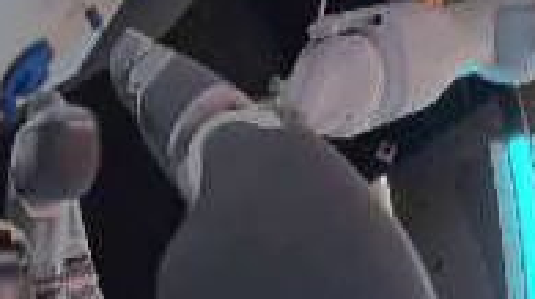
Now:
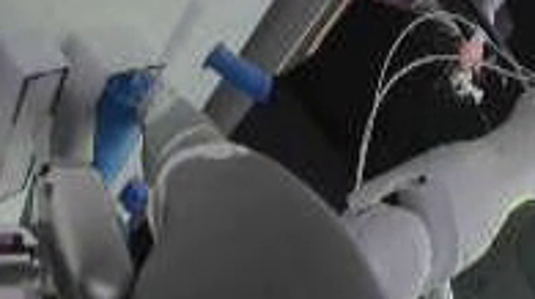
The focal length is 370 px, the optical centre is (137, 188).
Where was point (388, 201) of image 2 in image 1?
[345, 33]
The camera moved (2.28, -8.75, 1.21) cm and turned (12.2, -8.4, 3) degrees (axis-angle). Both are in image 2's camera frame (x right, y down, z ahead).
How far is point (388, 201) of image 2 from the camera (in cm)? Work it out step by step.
Same point in image 1: (345, 33)
Lens distortion: too large to triangulate
Estimated depth ≈ 31.1 cm
